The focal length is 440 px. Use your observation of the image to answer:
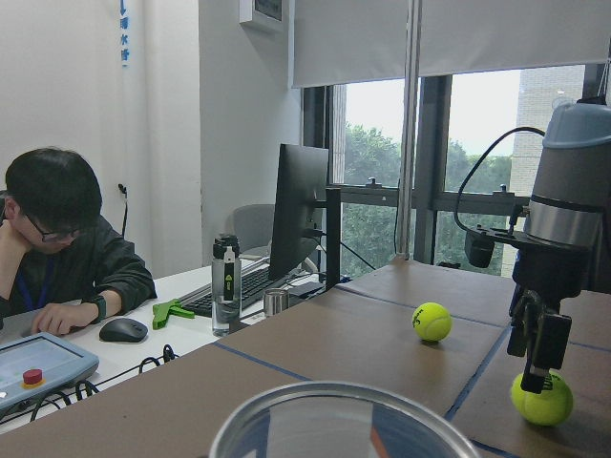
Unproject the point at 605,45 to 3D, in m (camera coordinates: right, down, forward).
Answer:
(1.347, -0.838, 1.980)

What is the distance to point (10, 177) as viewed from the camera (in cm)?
97.0

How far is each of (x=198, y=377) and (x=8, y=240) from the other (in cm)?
69.3

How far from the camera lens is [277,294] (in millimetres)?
995

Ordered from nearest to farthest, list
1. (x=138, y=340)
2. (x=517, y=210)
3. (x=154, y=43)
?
(x=517, y=210), (x=138, y=340), (x=154, y=43)

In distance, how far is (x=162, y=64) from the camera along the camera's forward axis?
236.5 centimetres

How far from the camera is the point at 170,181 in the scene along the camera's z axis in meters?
2.47

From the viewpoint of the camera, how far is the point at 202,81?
2293 millimetres

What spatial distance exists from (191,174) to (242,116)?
46.2cm

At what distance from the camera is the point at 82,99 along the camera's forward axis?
2.45m

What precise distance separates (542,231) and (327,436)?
1.022 ft

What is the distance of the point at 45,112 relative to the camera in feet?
7.57

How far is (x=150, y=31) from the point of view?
2.37 m

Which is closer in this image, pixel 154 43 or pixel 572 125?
pixel 572 125

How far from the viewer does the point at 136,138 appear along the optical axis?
2472 millimetres

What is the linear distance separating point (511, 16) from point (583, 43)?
1.171 ft

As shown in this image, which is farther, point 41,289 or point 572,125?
point 41,289

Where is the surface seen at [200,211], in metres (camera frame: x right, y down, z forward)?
(-0.563, -0.109, 2.382)

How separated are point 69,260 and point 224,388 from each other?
0.79 m

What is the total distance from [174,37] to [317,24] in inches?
35.91

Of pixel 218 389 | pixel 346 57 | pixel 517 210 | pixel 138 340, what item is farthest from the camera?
pixel 346 57

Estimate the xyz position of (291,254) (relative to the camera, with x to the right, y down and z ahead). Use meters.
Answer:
(-0.036, 0.058, 1.126)

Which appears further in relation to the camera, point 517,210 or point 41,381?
point 41,381
